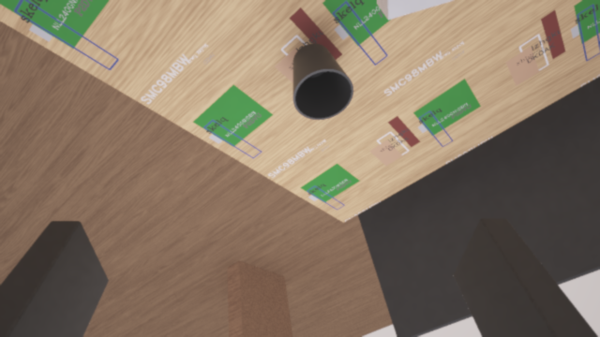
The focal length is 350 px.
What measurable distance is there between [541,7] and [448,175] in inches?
16.97

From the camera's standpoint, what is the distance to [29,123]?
1585 millimetres

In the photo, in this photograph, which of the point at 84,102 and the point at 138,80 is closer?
the point at 138,80

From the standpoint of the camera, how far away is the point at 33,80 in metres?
1.439

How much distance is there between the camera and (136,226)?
2272 millimetres

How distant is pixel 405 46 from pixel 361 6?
0.322 ft

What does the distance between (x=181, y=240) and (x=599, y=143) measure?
7.703ft

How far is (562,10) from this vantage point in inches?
20.11

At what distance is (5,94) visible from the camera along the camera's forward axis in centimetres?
146.5

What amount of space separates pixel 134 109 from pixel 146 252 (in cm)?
129.4

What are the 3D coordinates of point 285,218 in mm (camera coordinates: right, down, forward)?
(-102, 353, 2478)

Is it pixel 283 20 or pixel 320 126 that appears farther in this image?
pixel 320 126

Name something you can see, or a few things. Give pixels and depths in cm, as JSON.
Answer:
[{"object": "cup", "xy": [322, 86], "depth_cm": 51.1}]

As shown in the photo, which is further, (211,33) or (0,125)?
(0,125)

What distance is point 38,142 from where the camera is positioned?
167.2 centimetres

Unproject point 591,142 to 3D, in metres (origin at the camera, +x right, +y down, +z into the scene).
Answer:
(0.570, -0.051, 0.689)

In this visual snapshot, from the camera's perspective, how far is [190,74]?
19.41 inches

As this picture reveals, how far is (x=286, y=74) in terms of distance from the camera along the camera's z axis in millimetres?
517
